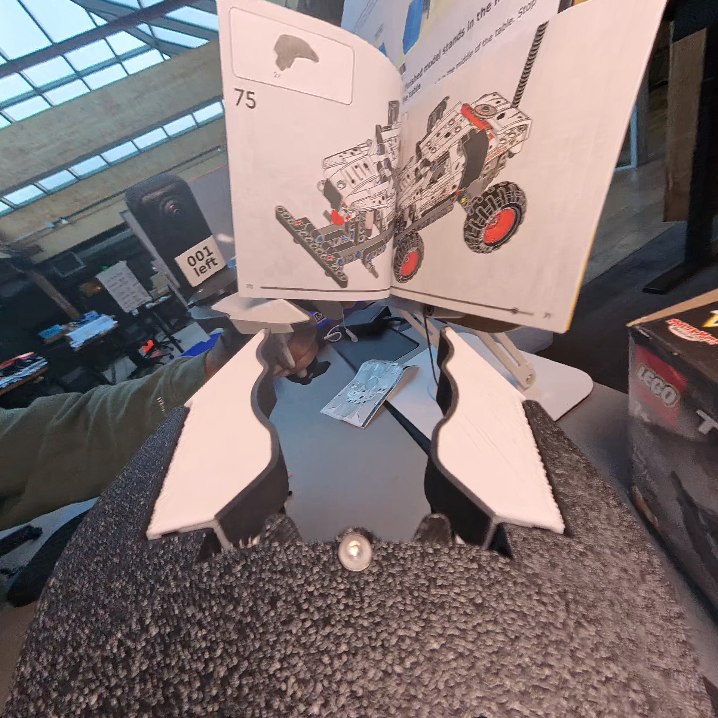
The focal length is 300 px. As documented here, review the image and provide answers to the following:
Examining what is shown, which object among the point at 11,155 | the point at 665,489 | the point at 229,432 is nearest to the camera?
the point at 229,432

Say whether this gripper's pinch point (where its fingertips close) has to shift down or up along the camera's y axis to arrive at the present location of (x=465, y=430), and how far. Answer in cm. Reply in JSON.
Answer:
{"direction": "down", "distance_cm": 3.4}

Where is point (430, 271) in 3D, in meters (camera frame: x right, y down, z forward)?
(0.047, -0.057, 0.196)

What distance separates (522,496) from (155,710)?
6.8cm

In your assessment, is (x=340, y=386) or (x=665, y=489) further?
(x=340, y=386)

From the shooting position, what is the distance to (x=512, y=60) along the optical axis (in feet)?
0.462

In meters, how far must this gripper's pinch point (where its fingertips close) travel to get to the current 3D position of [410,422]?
0.238

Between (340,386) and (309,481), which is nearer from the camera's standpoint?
(309,481)

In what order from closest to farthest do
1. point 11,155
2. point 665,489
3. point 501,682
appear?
point 501,682 < point 665,489 < point 11,155

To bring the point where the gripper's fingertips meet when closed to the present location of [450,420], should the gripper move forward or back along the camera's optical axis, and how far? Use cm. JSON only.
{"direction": "back", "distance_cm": 6.9}

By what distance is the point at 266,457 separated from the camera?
0.073 metres

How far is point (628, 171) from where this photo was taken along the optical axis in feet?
9.461

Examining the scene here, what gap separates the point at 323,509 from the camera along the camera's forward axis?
1.036ft

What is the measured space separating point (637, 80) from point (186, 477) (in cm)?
19.6

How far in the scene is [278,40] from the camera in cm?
14.1

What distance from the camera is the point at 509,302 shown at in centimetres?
16.1

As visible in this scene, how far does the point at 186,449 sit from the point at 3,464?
1.553 ft

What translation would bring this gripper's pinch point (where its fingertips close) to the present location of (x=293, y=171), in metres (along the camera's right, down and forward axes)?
(-0.034, -0.084, 0.006)

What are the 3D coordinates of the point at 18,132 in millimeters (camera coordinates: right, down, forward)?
(-4464, -2977, 3953)

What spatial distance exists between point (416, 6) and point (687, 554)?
366 mm

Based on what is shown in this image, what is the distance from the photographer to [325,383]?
53.9 cm

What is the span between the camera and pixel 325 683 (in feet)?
0.127

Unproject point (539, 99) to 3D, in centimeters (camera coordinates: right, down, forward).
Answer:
(8.0, -11.5, 13.3)

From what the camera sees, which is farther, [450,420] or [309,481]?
[309,481]

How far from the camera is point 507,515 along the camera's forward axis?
6.2 cm

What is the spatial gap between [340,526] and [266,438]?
0.839 feet

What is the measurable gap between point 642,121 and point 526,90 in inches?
160.23
